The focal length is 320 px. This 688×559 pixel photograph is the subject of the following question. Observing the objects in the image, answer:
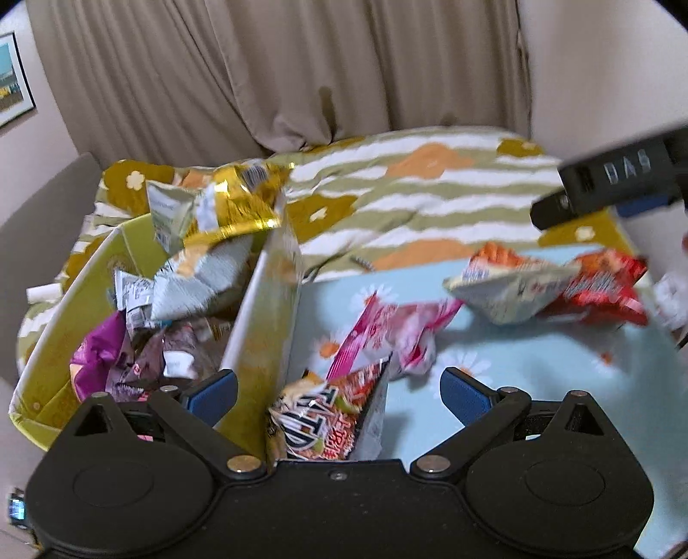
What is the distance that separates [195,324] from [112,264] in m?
0.217

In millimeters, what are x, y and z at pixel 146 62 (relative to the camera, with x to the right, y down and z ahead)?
(-841, -1032, 920)

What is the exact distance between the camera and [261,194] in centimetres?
27.7

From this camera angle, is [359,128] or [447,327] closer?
[447,327]

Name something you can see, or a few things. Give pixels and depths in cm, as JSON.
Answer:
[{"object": "light blue flowered tabletop", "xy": [516, 378], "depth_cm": 25.0}, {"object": "pink bag", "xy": [387, 327], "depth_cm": 27.2}, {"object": "yellow-green box", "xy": [69, 309], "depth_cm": 26.9}, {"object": "orange-red bag", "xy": [327, 418], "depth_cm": 19.0}, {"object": "red bag", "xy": [601, 289], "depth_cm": 21.4}, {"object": "gold bag", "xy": [240, 201], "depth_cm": 23.1}]

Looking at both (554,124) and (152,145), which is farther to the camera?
(152,145)

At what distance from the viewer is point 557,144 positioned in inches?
37.79

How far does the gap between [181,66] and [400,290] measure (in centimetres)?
136.8

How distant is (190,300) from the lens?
0.241m

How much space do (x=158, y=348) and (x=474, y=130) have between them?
1.316 meters

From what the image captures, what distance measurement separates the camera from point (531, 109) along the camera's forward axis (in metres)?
1.047

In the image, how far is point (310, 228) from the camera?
812 mm

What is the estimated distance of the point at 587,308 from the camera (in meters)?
0.226

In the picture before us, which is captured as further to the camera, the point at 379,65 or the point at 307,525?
the point at 379,65

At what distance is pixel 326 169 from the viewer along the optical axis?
1019 mm

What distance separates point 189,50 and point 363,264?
1.191 meters

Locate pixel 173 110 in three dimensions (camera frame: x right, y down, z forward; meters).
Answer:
(-0.753, -0.855, 1.125)

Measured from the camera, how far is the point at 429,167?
88.6 centimetres
